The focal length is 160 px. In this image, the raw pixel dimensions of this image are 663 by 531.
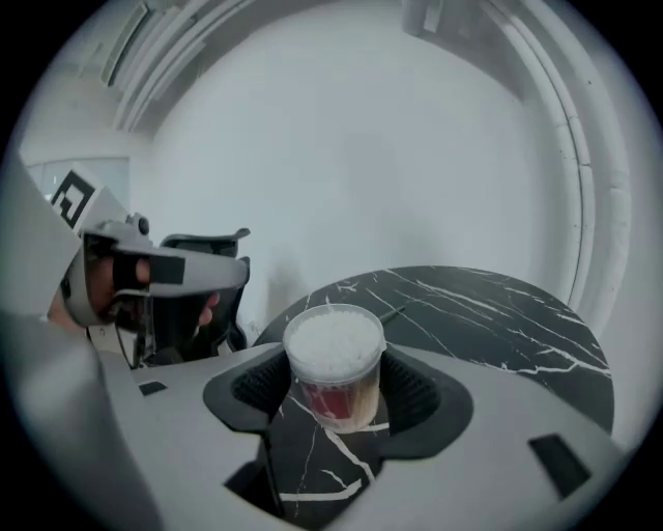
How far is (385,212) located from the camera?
0.648 metres

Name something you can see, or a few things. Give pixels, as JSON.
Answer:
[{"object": "cotton swab container", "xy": [334, 364]}]

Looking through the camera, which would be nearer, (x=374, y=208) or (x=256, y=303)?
(x=374, y=208)

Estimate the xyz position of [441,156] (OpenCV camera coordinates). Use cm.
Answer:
(46.5, -47.4, 51.3)

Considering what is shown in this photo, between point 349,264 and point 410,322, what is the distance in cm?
46.0

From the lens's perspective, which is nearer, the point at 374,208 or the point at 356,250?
the point at 374,208

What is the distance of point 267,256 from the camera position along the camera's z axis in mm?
869

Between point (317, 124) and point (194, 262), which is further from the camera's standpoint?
point (317, 124)

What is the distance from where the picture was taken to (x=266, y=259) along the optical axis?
2.879 ft

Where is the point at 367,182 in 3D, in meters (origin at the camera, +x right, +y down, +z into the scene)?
(0.146, -0.367, 0.630)

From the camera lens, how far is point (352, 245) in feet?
2.389

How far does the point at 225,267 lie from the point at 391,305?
0.404 metres

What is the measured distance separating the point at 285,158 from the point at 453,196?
0.809 meters

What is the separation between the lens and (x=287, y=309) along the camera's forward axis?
1.618 feet

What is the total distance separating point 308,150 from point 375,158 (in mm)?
319

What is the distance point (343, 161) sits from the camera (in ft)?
2.052

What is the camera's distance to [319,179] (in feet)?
2.219

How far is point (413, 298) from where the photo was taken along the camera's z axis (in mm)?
423
